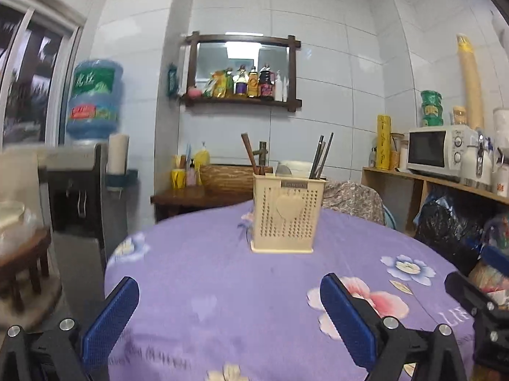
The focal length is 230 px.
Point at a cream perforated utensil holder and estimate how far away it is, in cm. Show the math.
Position in the image: (286, 216)
Edges: (252, 213), (319, 216)
Span in the image = √((319 − 252)² + (216 − 213)²) = 67 px
Physical span ≈ 13.6 cm
Depth = focal length × physical span / span in the image = 230 × 13.6 / 67 = 46.7 cm
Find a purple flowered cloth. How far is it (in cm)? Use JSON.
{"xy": [229, 315], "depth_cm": 26.1}
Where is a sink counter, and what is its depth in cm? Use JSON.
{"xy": [200, 194], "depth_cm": 109.0}
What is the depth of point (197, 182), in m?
1.317
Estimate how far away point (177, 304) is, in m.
0.275
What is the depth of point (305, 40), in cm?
116.9
